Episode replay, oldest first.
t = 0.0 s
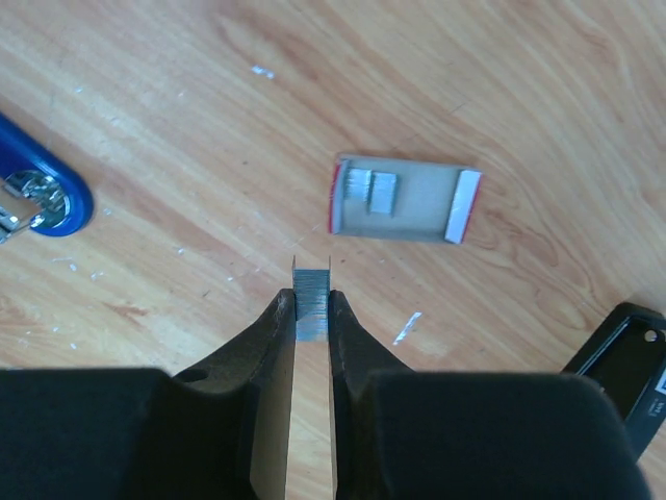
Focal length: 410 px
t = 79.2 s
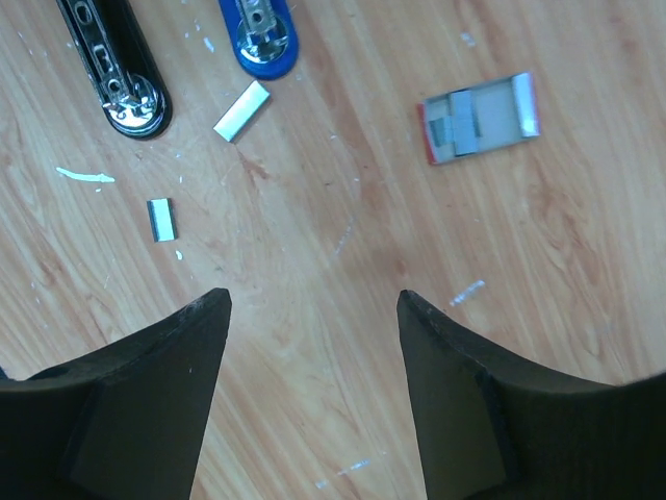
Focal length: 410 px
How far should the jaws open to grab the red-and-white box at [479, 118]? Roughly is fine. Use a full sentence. Side to side, the width of the red-and-white box at [479, 118] is about 4 cm.
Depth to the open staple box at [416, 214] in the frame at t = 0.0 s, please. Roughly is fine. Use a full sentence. The open staple box at [416, 214] in the frame at t = 0.0 s is at a depth of 20 cm.
